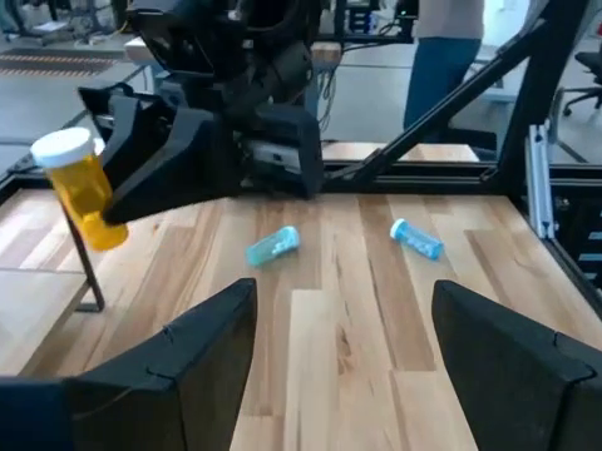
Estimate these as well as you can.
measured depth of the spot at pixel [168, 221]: 54.5 cm
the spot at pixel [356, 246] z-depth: 50.0 cm
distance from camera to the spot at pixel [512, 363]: 7.1 cm
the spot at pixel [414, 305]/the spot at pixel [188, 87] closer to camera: the spot at pixel [188, 87]
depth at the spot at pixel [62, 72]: 390.4 cm
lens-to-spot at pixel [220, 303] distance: 8.8 cm
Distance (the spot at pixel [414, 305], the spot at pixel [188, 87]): 29.9 cm
